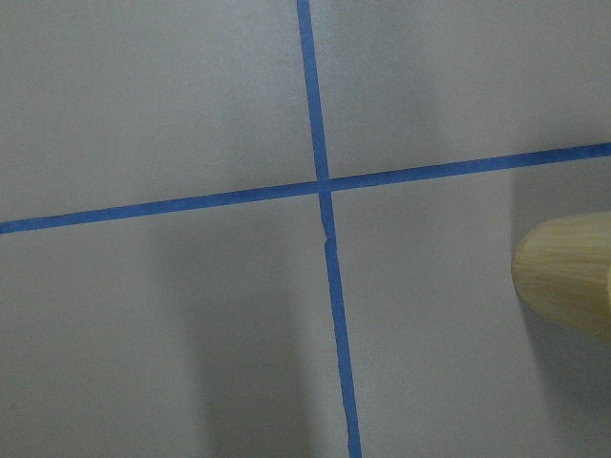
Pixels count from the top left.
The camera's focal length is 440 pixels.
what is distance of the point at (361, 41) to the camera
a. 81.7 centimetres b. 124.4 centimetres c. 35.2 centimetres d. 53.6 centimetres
c. 35.2 centimetres
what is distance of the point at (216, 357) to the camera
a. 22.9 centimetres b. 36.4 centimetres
b. 36.4 centimetres
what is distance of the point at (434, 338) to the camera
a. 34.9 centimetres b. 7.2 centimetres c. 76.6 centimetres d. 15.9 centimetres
a. 34.9 centimetres
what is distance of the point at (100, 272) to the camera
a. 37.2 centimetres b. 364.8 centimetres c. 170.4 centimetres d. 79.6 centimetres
a. 37.2 centimetres
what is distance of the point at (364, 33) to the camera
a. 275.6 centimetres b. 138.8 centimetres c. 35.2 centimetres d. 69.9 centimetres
c. 35.2 centimetres
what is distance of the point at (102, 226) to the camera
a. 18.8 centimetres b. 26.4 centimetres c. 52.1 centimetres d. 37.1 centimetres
d. 37.1 centimetres
